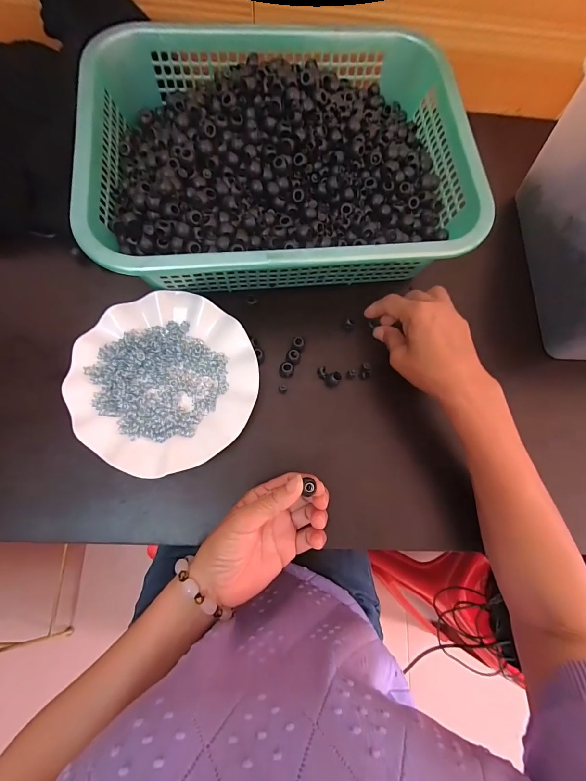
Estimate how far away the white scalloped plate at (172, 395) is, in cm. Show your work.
Edge pixels: (61, 388), (259, 388)
Actual size ≈ 20.7 cm
Apparent size = 259 - 61 = 198 px
Focal length ≈ 340 px
Distance = focal length * actual size / apparent size = 340 * 20.7 / 198 = 35.5 cm
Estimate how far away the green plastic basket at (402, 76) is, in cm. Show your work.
Edge pixels: (73, 153), (484, 166)
Actual size ≈ 44.5 cm
Apparent size = sqrt((484 - 73)^2 + (166 - 153)^2) = 411 px
Distance = focal length * actual size / apparent size = 340 * 44.5 / 411 = 36.8 cm
